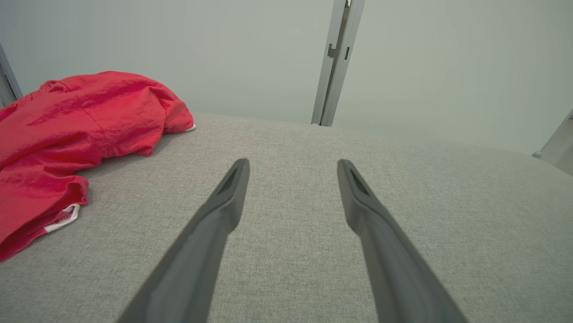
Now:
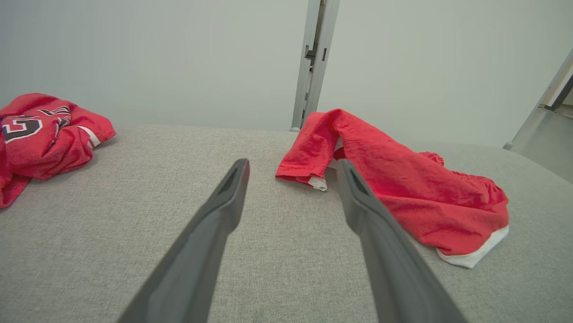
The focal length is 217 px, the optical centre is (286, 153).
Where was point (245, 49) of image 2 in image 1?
[271, 46]
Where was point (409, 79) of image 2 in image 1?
[432, 80]
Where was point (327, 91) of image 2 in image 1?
[349, 90]
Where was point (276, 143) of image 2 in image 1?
[295, 133]
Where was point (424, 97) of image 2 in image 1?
[448, 99]
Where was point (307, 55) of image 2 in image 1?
[330, 54]
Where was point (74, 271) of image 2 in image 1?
[118, 220]
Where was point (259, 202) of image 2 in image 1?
[277, 180]
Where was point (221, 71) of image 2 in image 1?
[247, 66]
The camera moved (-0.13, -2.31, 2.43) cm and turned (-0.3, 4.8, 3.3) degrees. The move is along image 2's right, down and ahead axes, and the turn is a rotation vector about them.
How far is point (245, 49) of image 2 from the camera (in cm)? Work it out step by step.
Match in image 1: (271, 46)
Lens distortion: small
With the camera's turn undone = (271, 46) rotated by (0.3, -4.8, -3.3) degrees = (246, 45)
Shift in y = 45 - 49 = -4 px, too small to triangulate
Depth by eye ~ 60.1 cm
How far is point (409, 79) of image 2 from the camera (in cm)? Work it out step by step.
Match in image 1: (432, 80)
Lens distortion: small
With the camera's turn undone = (432, 80) rotated by (0.3, -4.8, -3.3) degrees = (403, 75)
Shift in x = 403 - 409 = -6 px, too small to triangulate
Depth by eye ~ 71.2 cm
